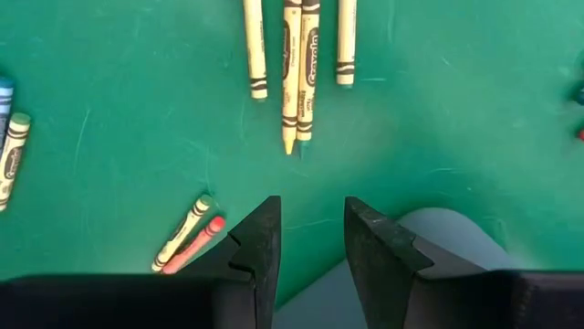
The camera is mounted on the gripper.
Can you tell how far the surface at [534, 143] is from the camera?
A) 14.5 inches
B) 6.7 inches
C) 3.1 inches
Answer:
B
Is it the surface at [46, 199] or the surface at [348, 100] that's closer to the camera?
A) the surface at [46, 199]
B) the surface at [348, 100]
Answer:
B
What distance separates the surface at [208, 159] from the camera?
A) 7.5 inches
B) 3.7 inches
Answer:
A
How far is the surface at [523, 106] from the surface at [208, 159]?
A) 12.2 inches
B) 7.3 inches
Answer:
B
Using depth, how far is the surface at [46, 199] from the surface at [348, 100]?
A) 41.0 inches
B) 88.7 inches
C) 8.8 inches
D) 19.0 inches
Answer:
C
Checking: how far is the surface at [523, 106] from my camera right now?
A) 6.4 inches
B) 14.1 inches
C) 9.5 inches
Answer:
A
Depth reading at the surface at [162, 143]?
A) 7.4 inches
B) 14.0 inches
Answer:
A
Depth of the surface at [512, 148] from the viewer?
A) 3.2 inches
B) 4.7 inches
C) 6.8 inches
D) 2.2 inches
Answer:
C
